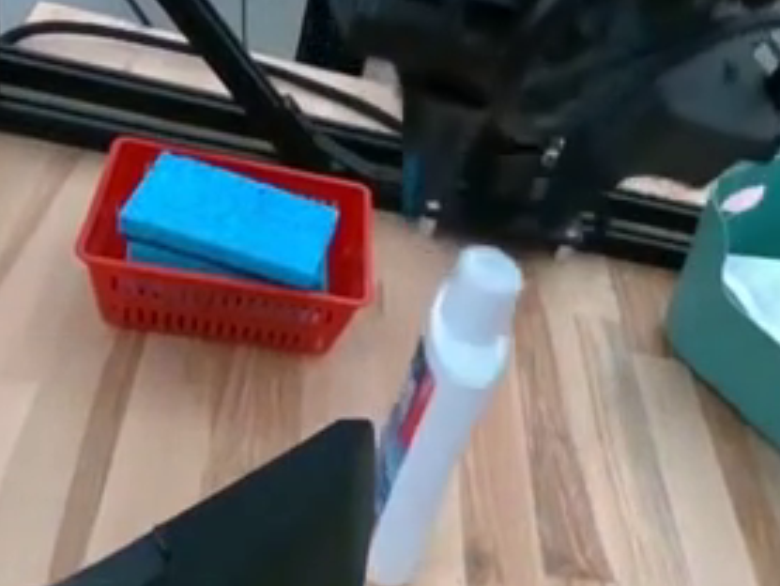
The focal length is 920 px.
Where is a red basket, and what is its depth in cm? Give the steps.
Location: (156, 300)
Opposite edges: (86, 225), (369, 275)
Apparent size = √((369 − 86)² + (275 − 225)²) = 287 px
True size ≈ 15.5 cm
Distance from the camera = focal length × true size / apparent size = 920 × 15.5 / 287 = 49.7 cm
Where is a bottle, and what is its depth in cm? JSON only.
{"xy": [463, 353], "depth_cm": 35.2}
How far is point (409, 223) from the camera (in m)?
0.667
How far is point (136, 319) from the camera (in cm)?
50.2
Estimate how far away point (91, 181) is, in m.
0.588
